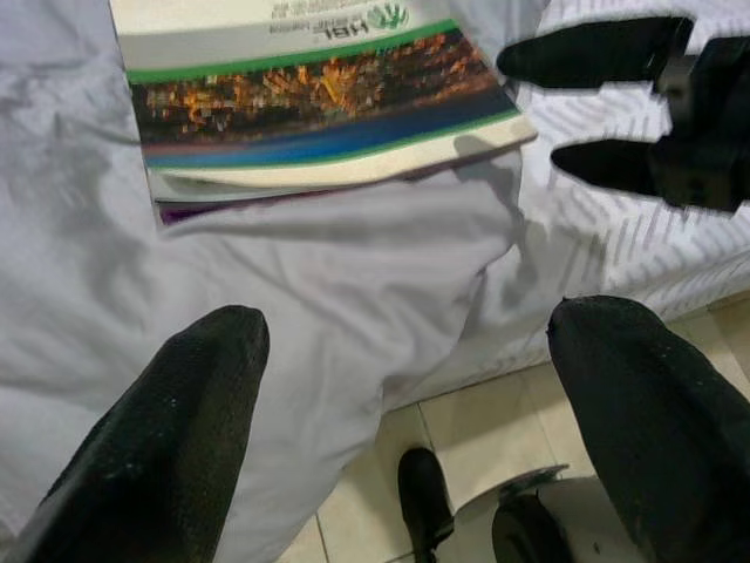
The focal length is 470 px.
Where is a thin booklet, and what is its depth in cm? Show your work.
Location: (266, 99)
Opposite edges: (133, 102), (511, 102)
Size in the image = 511 - 133 = 378 px
Actual size: about 20.8 cm
Distance from the camera = focal length * actual size / size in the image = 470 * 20.8 / 378 = 25.9 cm
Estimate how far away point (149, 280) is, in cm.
19.4
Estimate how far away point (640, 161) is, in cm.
22.0
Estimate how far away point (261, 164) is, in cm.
23.3
